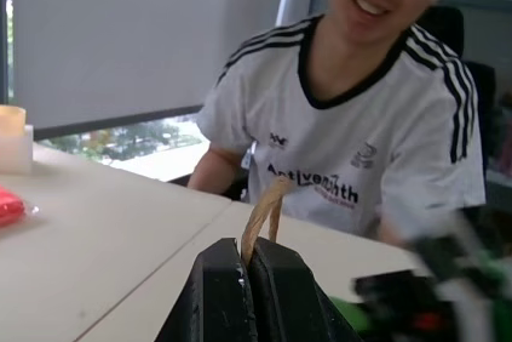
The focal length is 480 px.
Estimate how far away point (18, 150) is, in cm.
66.4
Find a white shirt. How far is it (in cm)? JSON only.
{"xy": [362, 115], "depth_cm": 75.9}
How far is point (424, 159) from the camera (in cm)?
73.2
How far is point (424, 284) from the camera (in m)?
0.270
